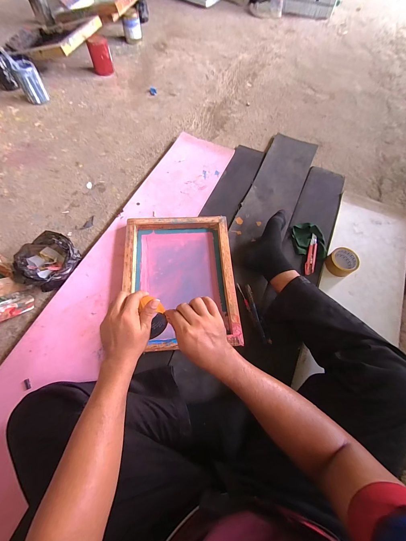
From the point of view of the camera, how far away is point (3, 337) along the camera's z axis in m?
0.660

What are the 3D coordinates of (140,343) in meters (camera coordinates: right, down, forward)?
(-0.114, 0.133, 0.411)

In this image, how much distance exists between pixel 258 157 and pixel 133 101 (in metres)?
0.701

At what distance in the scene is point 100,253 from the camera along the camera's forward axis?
780mm

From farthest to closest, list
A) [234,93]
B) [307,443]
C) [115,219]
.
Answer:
[234,93] → [115,219] → [307,443]

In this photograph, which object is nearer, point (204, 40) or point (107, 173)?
point (107, 173)

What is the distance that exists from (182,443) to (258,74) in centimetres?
171.3

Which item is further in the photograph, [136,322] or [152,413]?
[152,413]

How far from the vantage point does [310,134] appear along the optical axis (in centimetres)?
108.9

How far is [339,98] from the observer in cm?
120.9

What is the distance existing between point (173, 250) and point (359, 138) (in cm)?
105.5

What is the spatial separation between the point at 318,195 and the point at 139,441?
0.995m

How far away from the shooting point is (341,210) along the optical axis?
2.951ft

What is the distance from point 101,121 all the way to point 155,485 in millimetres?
1337

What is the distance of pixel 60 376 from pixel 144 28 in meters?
1.971

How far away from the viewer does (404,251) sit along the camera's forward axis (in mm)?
831

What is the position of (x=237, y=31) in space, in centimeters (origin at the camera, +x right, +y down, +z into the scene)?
(22.1, -153.1, 146.0)

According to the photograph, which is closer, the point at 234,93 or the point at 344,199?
the point at 344,199

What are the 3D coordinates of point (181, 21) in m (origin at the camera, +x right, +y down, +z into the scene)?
(-0.142, -1.615, 1.478)

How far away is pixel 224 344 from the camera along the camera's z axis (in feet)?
1.378

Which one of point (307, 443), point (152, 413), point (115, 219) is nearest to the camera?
point (307, 443)

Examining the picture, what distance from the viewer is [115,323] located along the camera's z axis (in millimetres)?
401

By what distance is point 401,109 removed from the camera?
1.145 metres
